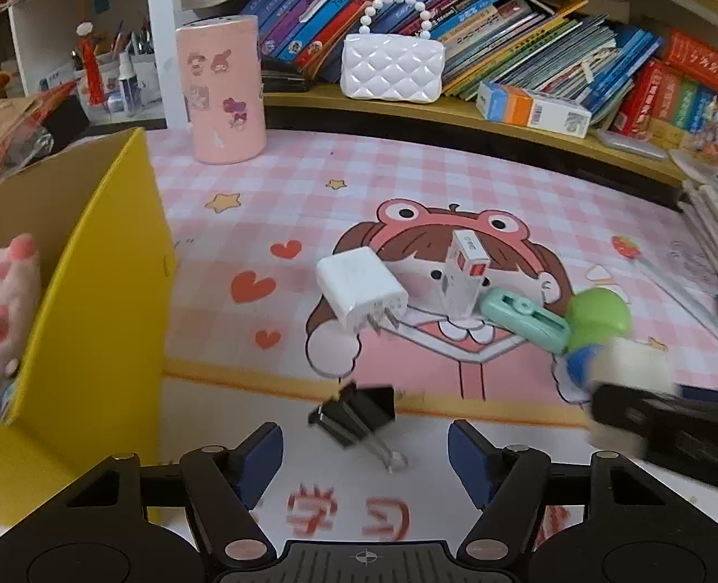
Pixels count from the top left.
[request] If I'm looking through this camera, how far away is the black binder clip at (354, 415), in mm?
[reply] Looks like 191 millimetres.
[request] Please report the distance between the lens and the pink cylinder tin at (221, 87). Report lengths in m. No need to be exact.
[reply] Maybe 0.37 metres.
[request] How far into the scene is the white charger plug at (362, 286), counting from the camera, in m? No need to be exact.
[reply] Looks like 0.26 metres.
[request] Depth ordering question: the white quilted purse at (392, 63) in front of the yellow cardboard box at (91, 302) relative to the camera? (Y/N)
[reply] N
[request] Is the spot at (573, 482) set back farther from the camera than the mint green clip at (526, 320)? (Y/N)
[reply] N
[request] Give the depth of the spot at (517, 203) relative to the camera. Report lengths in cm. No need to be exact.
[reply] Roughly 40 centimetres from the viewpoint.
